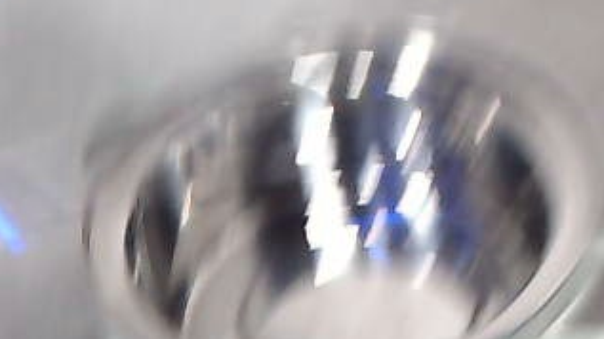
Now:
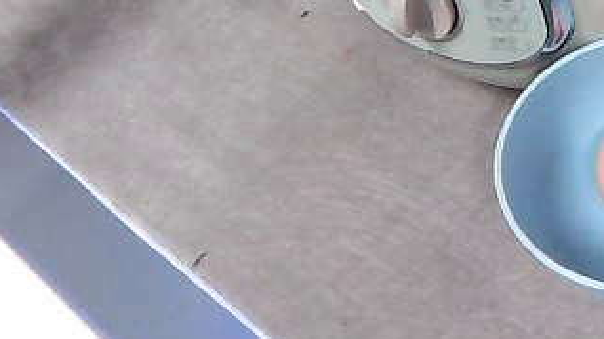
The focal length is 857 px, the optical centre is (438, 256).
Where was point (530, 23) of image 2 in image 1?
out of view
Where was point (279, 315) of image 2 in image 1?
out of view
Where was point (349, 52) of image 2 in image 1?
out of view
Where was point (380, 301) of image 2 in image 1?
out of view
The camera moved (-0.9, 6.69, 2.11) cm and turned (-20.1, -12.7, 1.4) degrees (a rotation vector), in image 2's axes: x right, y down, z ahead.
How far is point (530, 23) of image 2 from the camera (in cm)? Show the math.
In image 1: out of view, so can't triangulate
Depth ≈ 34.9 cm
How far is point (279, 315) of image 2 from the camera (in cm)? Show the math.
In image 1: out of view, so can't triangulate
Depth ≈ 41.1 cm
